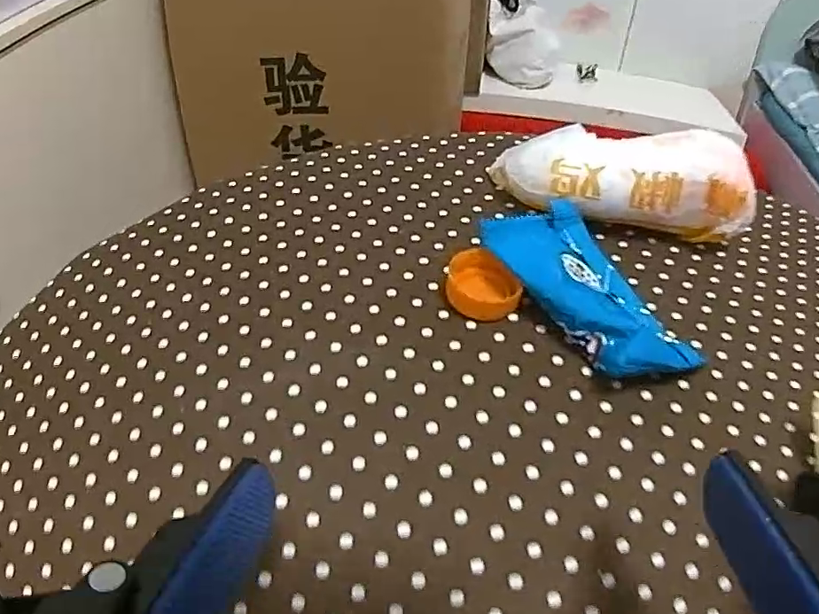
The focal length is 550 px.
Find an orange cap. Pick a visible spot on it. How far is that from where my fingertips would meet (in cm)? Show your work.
Where the fingertips would meet: at (485, 451), depth: about 13.1 cm
Orange cap: at (484, 291), depth: about 21.0 cm
Forward = object depth - fingertip depth = 21.0 - 13.1 = 7.9 cm
Right of the fingertips: about -0.1 cm
Down from the fingertips: about -4.2 cm
Straight-line distance = sqrt(forward^2 + right^2 + down^2) = sqrt(7.9^2 + (-0.1)^2 + (-4.2)^2) = 8.9 cm
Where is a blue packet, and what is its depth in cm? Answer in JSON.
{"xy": [553, 255], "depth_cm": 21.9}
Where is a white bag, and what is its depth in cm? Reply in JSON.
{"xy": [524, 47], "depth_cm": 112.2}
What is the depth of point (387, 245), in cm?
23.6
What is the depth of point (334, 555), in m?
0.139
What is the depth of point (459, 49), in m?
0.813
